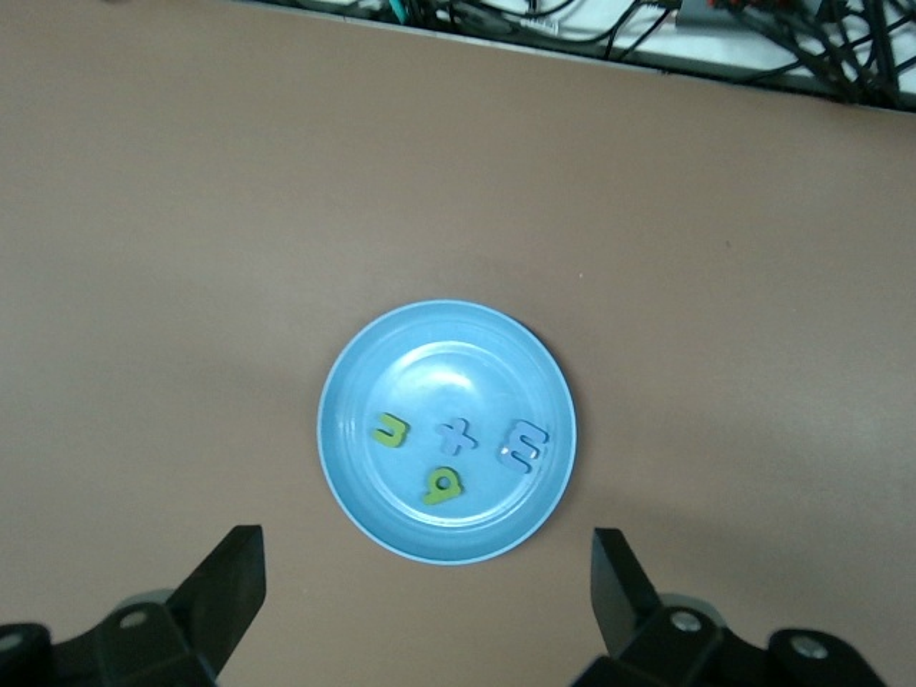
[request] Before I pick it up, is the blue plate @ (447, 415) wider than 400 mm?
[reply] no
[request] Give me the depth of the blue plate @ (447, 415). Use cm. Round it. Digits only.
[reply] 44
